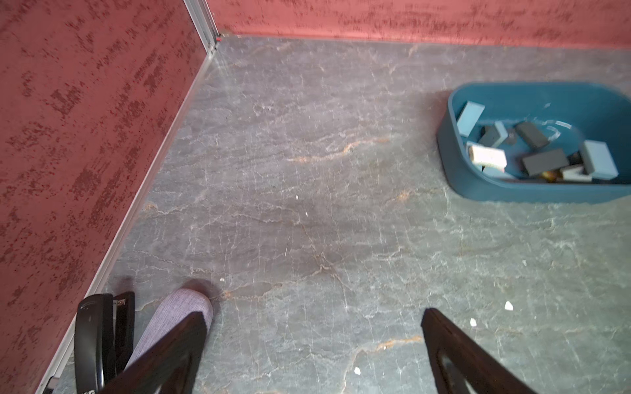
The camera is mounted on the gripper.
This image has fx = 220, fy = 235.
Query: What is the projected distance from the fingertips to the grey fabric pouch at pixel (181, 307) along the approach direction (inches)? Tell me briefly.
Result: 4.1 inches in the pointing direction.
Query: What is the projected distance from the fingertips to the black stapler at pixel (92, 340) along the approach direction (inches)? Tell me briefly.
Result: 3.0 inches in the pointing direction.
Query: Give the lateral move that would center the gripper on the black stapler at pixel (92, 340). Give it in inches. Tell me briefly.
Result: Roughly 8.9 inches left.
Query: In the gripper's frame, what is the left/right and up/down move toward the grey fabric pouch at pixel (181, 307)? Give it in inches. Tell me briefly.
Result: You'd move 5.7 inches left and 4.9 inches down.
